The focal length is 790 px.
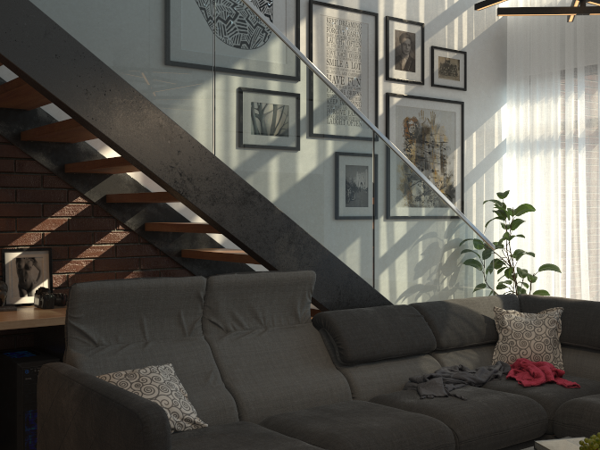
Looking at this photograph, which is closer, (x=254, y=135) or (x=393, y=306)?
(x=254, y=135)

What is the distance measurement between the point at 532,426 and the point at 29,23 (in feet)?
9.32

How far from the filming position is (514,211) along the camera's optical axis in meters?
6.45

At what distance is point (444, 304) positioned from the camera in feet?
14.9

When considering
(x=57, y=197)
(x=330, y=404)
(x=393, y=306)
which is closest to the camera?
(x=330, y=404)

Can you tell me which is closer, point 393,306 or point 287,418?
point 287,418

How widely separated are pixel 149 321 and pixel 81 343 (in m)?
0.32

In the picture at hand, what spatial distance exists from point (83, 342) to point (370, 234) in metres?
1.81

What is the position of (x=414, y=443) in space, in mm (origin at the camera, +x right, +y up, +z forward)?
(462, -878, 3187)

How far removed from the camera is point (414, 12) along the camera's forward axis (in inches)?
249

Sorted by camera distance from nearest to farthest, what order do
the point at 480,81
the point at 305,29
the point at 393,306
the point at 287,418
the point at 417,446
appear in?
the point at 417,446 → the point at 287,418 → the point at 393,306 → the point at 305,29 → the point at 480,81

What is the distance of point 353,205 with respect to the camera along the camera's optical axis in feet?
14.7

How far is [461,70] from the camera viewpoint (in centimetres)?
663

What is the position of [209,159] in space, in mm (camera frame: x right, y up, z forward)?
(-443, 322, 3890)

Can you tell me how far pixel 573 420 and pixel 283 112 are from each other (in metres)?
2.09

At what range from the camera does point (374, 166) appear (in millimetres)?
4572

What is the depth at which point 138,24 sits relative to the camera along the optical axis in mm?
3712

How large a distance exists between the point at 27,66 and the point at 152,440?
1.73 m

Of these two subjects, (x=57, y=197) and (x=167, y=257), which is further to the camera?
(x=167, y=257)

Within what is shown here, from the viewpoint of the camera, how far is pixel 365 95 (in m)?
6.01

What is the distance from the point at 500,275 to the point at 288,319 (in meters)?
3.46

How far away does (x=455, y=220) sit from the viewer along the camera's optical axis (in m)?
4.97

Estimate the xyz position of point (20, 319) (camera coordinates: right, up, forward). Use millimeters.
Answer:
(-1390, -469, 4001)
